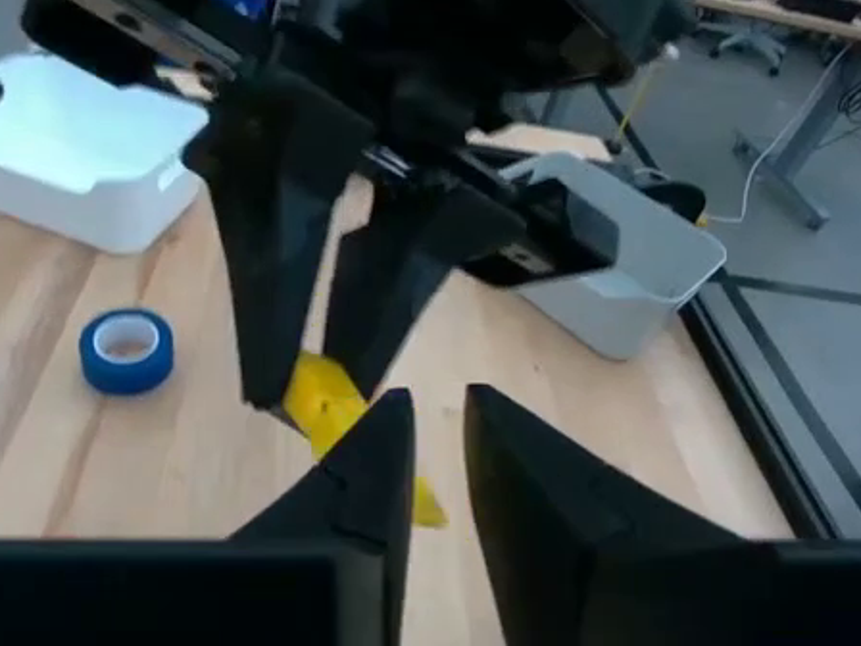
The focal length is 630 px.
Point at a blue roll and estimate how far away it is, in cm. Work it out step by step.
Pixel: (127, 335)
Edges: (82, 358), (171, 345)
Size in pixels = √((171 − 82)² + (358 − 345)²) = 90 px
True size ≈ 5.7 cm
Distance from the camera = focal length × true size / size in pixels = 630 × 5.7 / 90 = 39.9 cm
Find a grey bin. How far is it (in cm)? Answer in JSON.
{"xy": [614, 306], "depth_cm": 50.6}
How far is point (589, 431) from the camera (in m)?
0.475
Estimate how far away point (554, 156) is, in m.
0.629
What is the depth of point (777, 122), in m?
3.459
